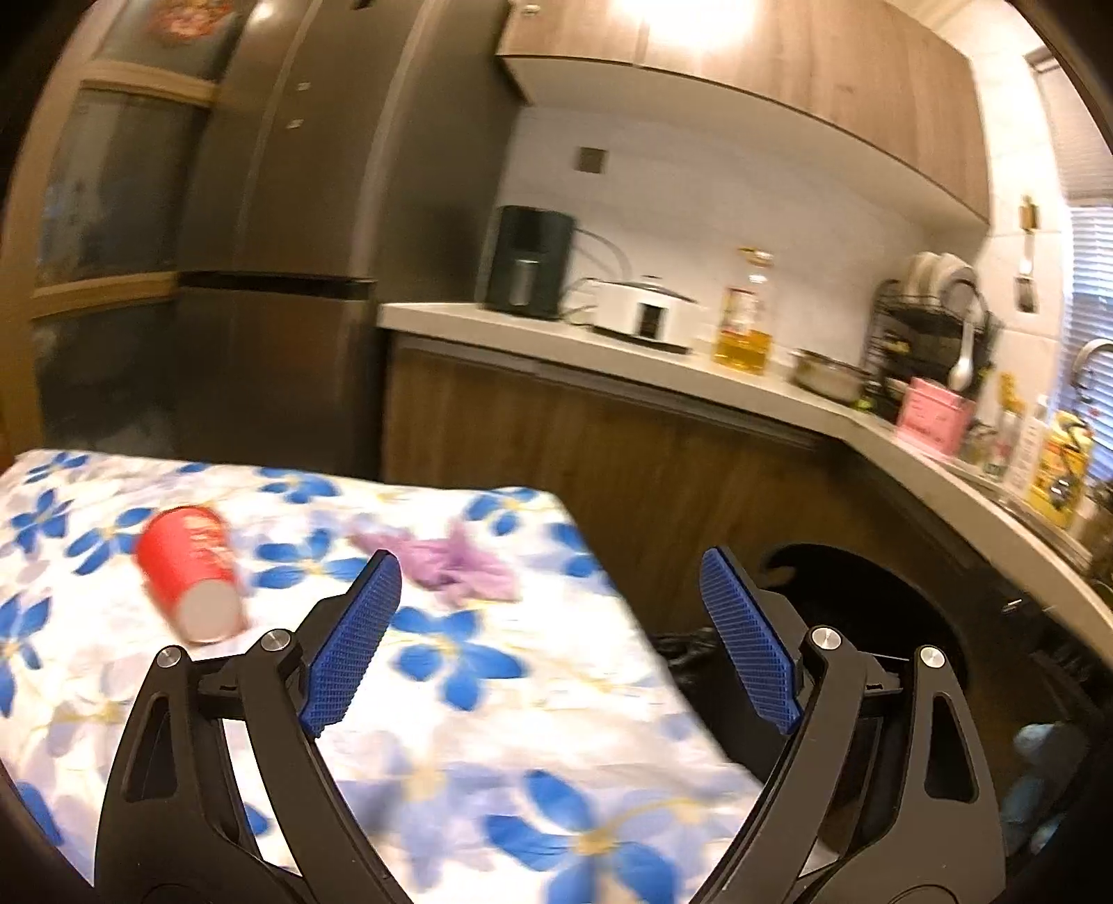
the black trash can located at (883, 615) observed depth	29.6 centimeters
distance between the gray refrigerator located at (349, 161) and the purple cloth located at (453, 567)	74.7 centimeters
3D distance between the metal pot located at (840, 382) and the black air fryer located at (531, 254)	90.7 centimeters
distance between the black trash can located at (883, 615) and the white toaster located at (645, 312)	81.0 centimeters
